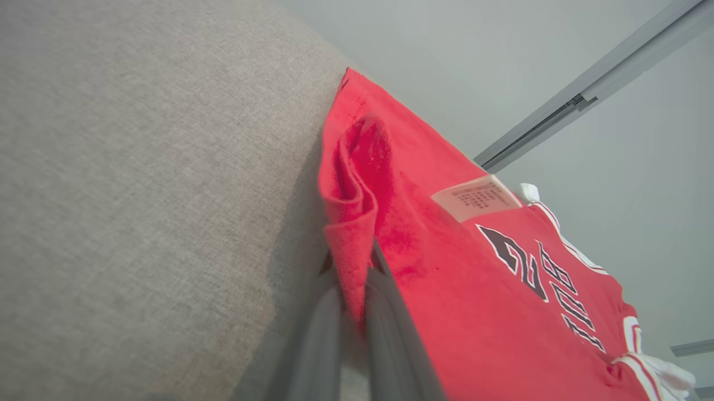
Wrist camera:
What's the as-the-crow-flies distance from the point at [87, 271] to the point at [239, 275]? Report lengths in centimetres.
4.3 cm

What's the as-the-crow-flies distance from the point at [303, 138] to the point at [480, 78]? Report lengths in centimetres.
46.5 cm

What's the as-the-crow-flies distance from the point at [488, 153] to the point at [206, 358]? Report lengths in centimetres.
63.0 cm

